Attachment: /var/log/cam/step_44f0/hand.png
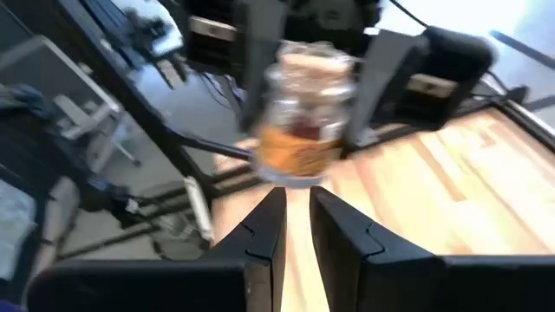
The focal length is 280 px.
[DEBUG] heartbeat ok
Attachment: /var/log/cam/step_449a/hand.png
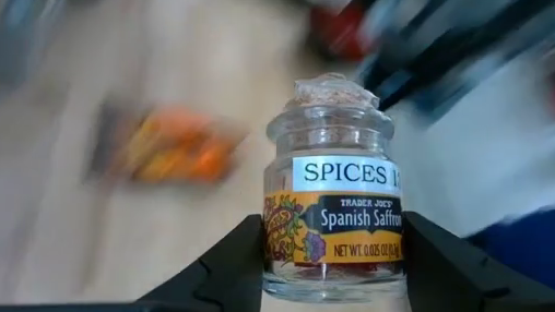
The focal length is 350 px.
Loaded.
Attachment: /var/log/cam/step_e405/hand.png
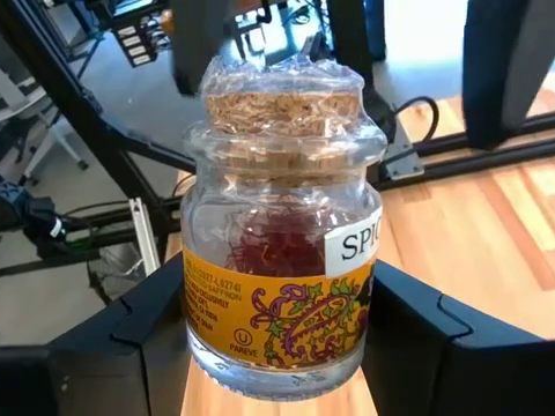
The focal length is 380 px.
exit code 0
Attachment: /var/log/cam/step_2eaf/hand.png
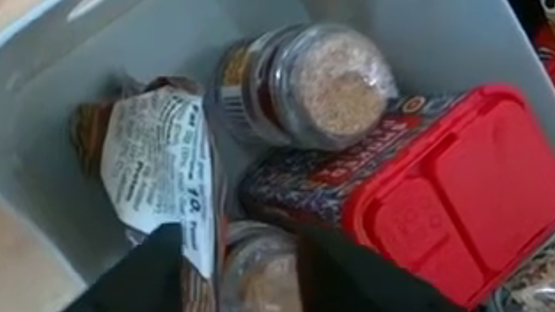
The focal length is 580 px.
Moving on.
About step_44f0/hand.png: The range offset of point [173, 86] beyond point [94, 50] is 1304mm.
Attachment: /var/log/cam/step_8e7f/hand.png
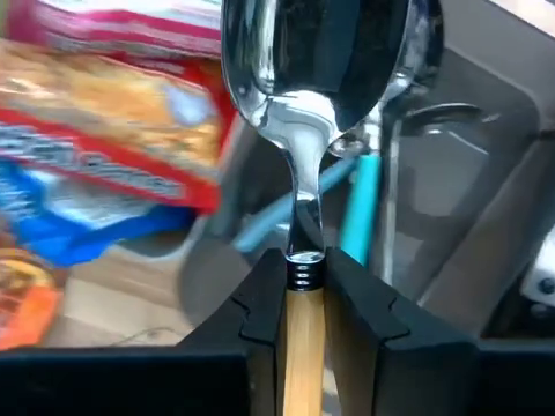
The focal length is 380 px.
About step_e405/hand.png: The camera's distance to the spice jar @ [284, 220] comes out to 59mm.
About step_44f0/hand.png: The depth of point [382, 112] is 179mm.
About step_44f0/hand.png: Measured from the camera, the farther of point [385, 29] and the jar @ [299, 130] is point [385, 29].
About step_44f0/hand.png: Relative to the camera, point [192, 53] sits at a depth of 191mm.
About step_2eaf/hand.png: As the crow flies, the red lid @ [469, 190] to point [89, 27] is 122mm.
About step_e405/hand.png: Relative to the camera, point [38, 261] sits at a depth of 1946mm.
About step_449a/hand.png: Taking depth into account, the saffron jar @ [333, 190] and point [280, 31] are 440mm apart.
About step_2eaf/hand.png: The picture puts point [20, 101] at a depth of 178mm.
